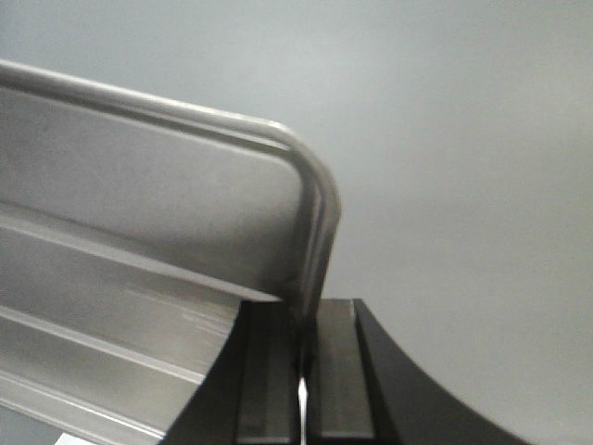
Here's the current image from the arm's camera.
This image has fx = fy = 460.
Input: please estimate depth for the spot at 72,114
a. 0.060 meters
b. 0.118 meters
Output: b.
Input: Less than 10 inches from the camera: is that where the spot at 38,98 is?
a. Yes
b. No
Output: a.
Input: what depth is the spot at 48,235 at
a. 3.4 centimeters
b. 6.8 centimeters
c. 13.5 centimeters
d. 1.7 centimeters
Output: c.
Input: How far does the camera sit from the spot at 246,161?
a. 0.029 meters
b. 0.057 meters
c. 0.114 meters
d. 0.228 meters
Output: c.
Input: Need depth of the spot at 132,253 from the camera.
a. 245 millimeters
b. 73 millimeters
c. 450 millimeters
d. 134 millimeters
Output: d.
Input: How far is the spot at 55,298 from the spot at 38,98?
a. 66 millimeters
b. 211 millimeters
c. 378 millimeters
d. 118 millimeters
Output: a.
